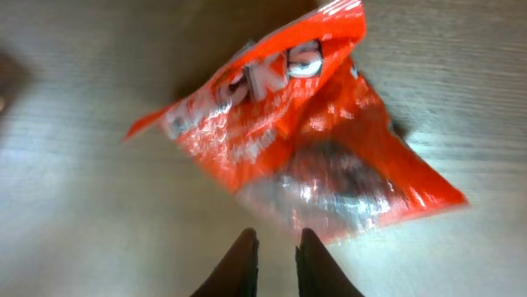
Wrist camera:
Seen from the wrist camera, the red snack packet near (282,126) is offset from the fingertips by 0.1 in right.
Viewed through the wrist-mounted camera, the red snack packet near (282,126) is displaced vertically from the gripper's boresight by 0.7 in up.
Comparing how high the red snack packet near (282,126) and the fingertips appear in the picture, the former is higher.
